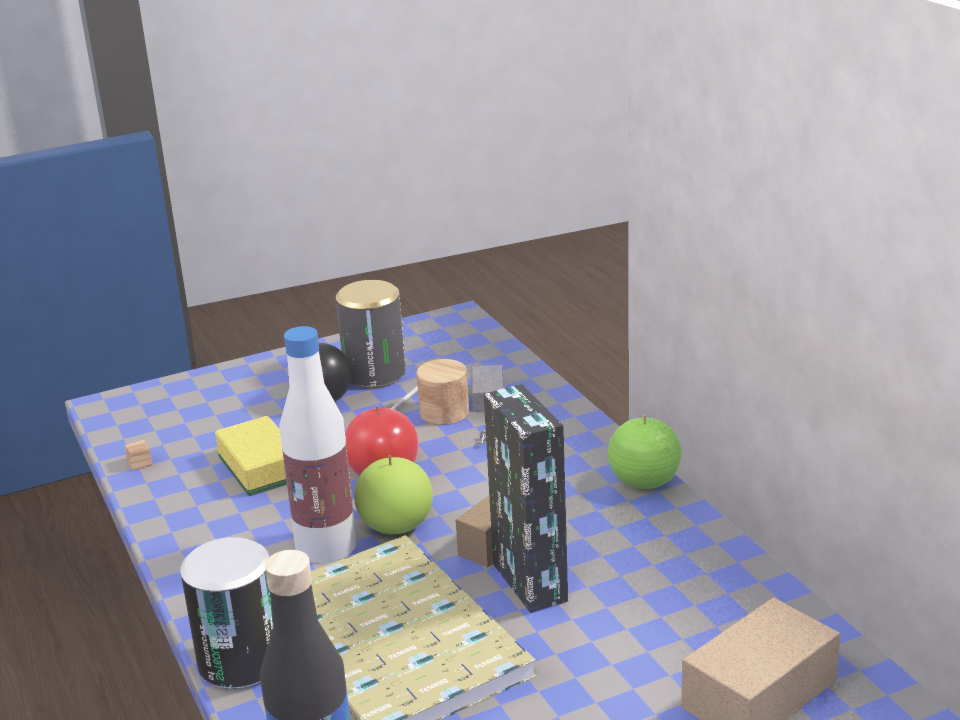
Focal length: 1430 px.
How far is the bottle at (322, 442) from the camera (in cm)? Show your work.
Physical size ≈ 5.9 cm
Edges: (282, 448), (345, 440)
Size in pixels = √((345 - 282)² + (448 - 440)²) = 64 px
Distance from the camera = focal length × physical size / size in pixels = 1430 × 5.9 / 64 = 131.8 cm
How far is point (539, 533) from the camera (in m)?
1.25
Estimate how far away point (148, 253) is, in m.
2.88
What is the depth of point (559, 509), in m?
1.25
